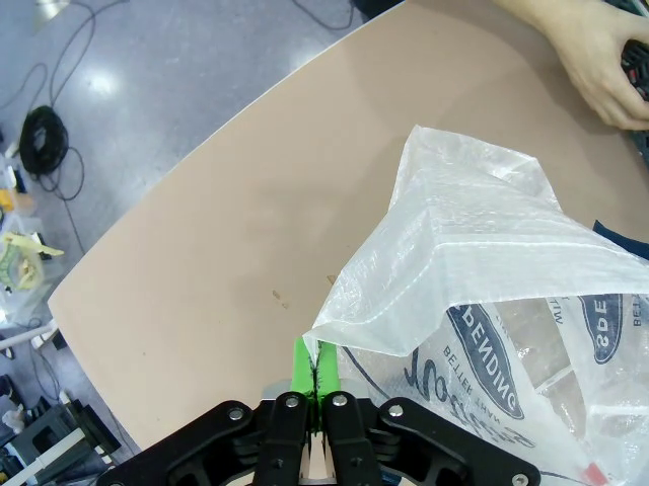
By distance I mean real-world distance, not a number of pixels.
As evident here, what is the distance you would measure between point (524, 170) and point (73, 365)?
2.077 meters

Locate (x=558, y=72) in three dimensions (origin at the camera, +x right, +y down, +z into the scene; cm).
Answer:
(24.3, -18.0, 28.3)

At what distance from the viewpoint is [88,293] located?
402 millimetres

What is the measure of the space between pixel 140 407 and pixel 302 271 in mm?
288

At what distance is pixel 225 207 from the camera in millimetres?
357

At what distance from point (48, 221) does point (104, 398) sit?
4.928ft

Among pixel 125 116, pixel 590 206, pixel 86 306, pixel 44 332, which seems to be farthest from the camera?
pixel 44 332

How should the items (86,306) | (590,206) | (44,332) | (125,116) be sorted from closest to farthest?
(590,206)
(86,306)
(125,116)
(44,332)

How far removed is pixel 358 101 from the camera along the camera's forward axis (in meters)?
0.324

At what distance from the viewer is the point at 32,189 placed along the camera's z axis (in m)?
1.458

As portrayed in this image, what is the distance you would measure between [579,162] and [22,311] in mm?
2224

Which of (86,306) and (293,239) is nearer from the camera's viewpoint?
(293,239)

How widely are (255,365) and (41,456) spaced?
1.879m

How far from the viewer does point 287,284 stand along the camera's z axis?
35.6 cm

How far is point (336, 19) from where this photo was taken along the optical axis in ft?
3.641

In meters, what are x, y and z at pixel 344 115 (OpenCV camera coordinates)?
(0.025, -0.126, 0.328)

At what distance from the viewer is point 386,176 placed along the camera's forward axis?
32.9cm

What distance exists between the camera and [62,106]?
1.362 meters

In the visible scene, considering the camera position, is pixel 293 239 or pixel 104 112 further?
pixel 104 112

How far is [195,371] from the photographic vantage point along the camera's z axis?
15.19 inches

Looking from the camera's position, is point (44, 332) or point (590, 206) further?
point (44, 332)

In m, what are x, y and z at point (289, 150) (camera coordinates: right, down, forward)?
(-0.026, -0.095, 0.341)

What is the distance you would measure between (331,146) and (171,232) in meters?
0.188
